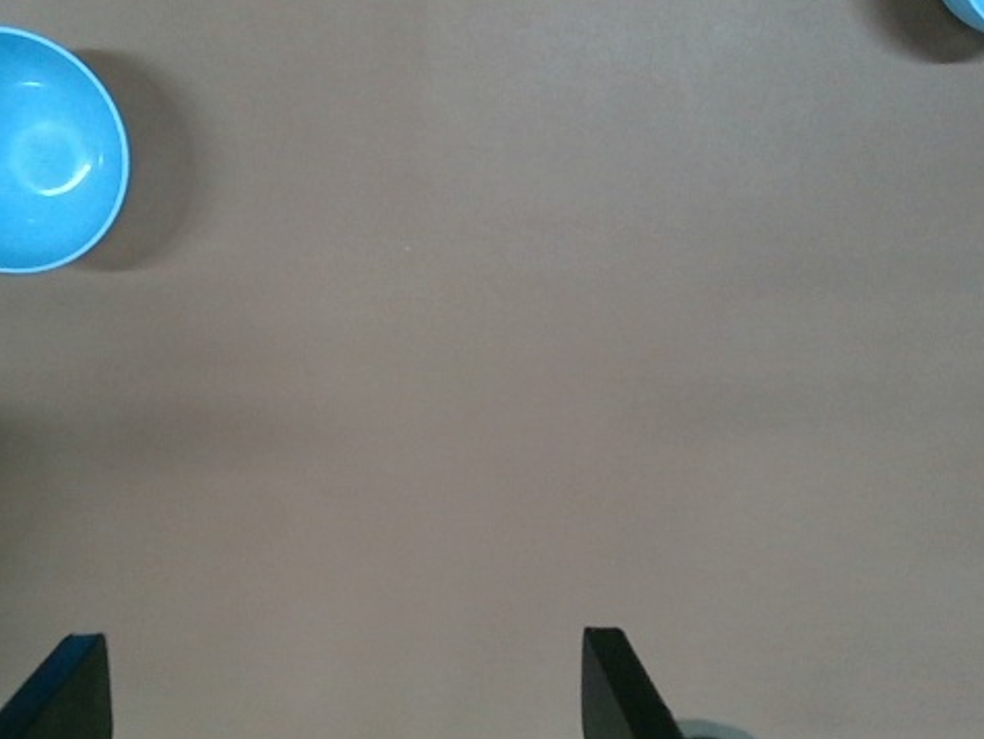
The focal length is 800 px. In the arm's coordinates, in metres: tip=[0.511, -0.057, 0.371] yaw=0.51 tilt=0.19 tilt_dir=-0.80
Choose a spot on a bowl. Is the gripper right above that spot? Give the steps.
Bowl: pixel (3, 133)
Where the gripper would land: (355, 285)
Error right in the picture ≈ -0.212 m
Error up in the picture ≈ 0.101 m
Picture right, in the arm's axes = (cos(yaw), sin(yaw)) = (cos(0.51), sin(0.51)) = (0.873, 0.488)
Picture up, in the arm's axes = (-sin(yaw), cos(yaw)) = (-0.488, 0.873)
Move = error right × picture right + error up × picture up = -0.212 × (0.873, 0.488) + 0.101 × (-0.488, 0.873) = (-0.234, -0.015) m
Goal = tip + move = (0.511, -0.057) + (-0.234, -0.015) = (0.277, -0.072) m
Length of the move = √((-0.234)² + (-0.015)²) = 0.234 m
Lined up (within 0.02 m)? 0.234 ≥ 0.02, so no
